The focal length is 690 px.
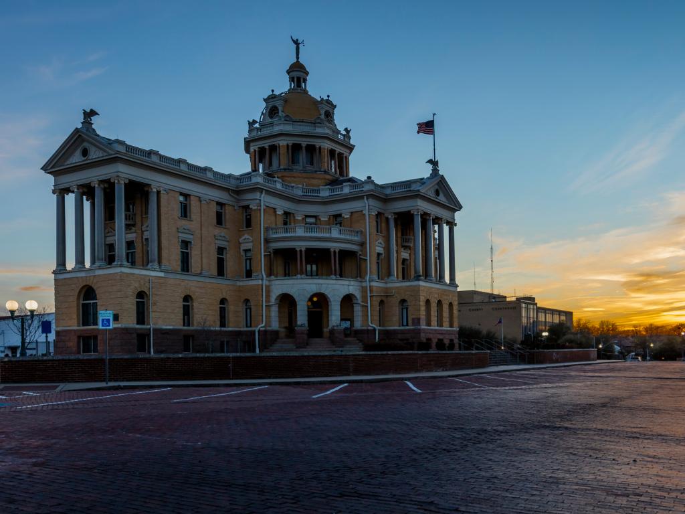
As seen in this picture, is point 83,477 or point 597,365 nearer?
point 83,477

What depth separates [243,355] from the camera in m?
32.1

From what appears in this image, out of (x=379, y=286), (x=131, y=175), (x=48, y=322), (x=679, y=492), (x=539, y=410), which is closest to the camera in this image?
(x=679, y=492)

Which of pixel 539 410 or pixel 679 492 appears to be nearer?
pixel 679 492

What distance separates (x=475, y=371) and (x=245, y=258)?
74.5ft

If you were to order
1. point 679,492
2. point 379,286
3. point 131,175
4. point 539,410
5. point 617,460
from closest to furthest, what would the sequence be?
point 679,492, point 617,460, point 539,410, point 131,175, point 379,286

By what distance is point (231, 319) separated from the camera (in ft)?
178

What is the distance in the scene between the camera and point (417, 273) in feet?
193

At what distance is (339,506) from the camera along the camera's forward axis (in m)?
7.82

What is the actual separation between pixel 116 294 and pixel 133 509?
38.0 metres

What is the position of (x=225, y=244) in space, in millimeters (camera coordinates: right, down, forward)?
(-9331, -989, 54812)

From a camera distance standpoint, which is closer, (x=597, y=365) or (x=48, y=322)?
(x=48, y=322)

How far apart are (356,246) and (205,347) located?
50.4ft

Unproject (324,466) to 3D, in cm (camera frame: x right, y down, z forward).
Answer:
(-27, 317, 1039)

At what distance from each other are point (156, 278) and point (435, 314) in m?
25.6

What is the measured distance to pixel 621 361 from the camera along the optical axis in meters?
74.9

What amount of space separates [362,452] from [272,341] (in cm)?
4318

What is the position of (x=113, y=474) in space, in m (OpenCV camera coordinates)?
(-3.28, 3.11, 9.81)

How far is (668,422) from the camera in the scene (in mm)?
15883

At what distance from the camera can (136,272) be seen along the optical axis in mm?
45062

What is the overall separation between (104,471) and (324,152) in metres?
57.3

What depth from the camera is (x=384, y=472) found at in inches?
388

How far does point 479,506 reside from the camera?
25.3 ft
